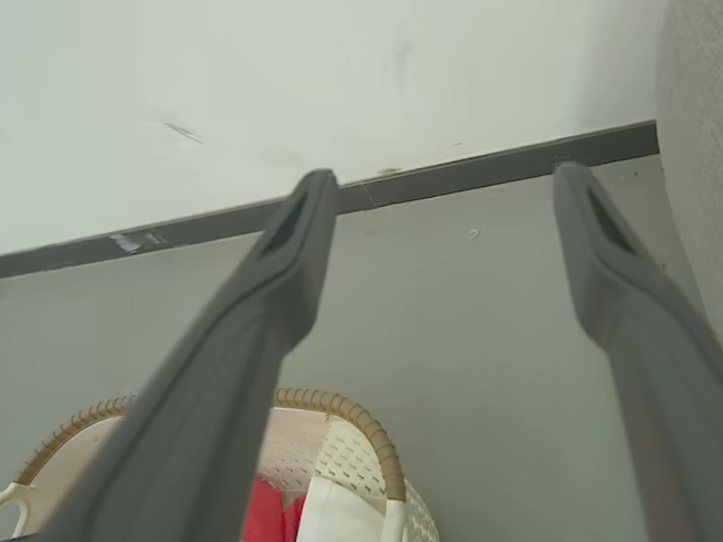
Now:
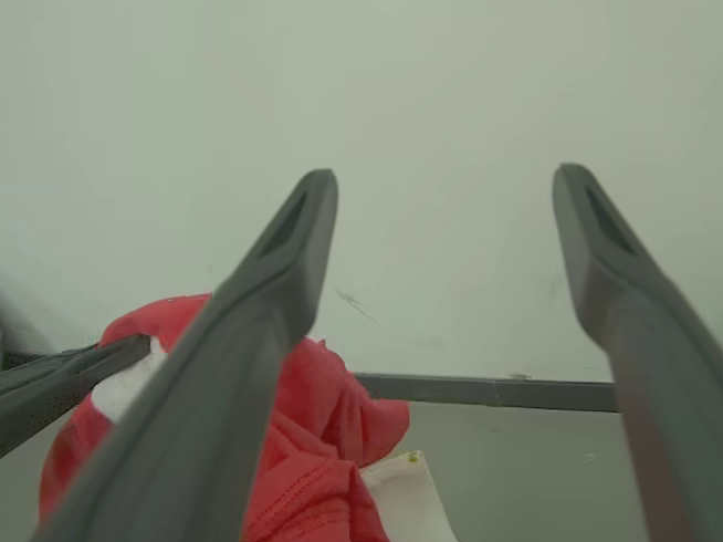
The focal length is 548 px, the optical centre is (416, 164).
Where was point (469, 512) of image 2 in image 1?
[357, 315]
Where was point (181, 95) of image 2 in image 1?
out of view
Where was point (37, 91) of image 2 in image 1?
out of view
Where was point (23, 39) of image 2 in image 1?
out of view
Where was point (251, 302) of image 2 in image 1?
on the gripper
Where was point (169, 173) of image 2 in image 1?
out of view
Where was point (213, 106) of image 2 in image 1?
out of view
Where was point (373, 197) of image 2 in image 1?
out of view
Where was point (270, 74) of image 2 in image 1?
out of view
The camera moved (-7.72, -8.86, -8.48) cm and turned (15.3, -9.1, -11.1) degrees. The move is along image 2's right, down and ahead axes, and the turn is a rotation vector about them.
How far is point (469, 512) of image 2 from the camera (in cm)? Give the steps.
In image 1: (357, 315)
Lens distortion: small
Corrected for the turn = (357, 315) rotated by (-15.3, 9.1, 11.1) degrees = (396, 479)
Disparity in x = 396 - 469 = -73 px
Pixels from centre = 396 - 416 = -20 px
Depth = (focal length × move right - pixels from centre × move ahead) / disparity = (548 × (-7.72) - (-20) × (-8.48)) / (-73) = (-4230.56 - 169.6) / (-73) = -4400.16 / (-73) = 60.3 cm
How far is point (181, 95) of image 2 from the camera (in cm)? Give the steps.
In image 1: out of view, so can't triangulate
Depth ≈ 60.3 cm
